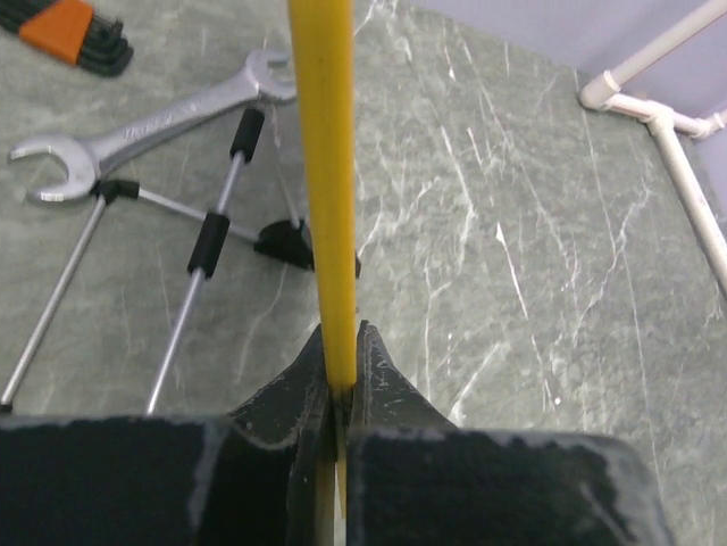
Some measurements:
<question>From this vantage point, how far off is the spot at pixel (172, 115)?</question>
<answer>about 13.1 in</answer>
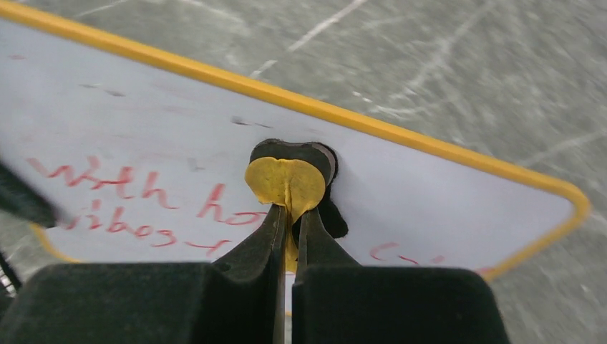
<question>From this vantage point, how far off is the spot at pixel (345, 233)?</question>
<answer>about 6.5 in</answer>
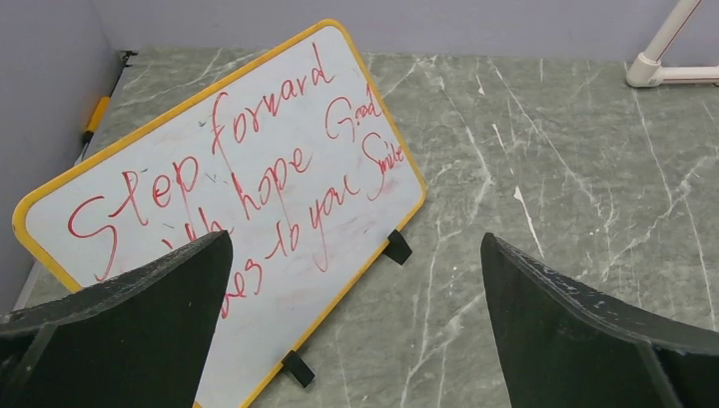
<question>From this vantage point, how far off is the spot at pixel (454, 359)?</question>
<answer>about 15.3 in</answer>
